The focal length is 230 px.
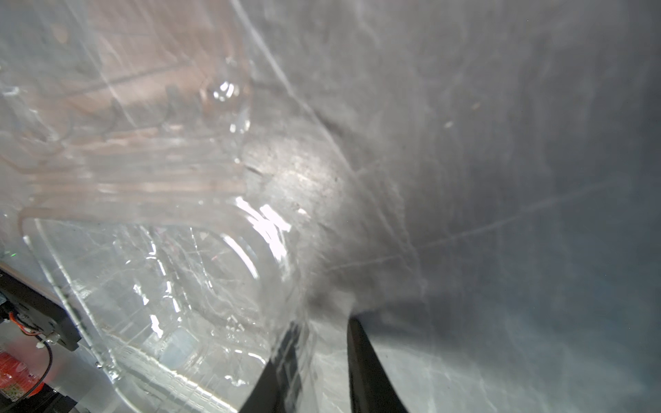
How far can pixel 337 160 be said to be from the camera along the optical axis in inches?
2.50

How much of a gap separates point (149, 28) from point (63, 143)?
2.90 inches

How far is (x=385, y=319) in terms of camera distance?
87mm

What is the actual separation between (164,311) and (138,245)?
0.176ft

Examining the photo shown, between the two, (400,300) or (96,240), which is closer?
(400,300)

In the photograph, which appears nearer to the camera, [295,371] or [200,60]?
[200,60]

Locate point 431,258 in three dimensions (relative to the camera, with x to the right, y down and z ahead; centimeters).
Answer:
(3.2, 1.6, 6.9)

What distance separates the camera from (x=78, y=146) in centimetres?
9.5

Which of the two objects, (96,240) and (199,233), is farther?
(96,240)

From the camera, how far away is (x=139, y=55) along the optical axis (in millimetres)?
67

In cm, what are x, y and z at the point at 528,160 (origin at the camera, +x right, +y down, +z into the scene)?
(4.4, -0.8, 5.0)

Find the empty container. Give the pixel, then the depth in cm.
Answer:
[160,286], 13.6 cm

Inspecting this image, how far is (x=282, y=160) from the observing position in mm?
69

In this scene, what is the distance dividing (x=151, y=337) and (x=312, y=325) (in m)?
0.161

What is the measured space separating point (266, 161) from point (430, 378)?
0.102 metres

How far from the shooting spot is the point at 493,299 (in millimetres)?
68

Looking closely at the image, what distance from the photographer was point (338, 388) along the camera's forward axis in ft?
0.397

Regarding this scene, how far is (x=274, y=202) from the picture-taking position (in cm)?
7.7
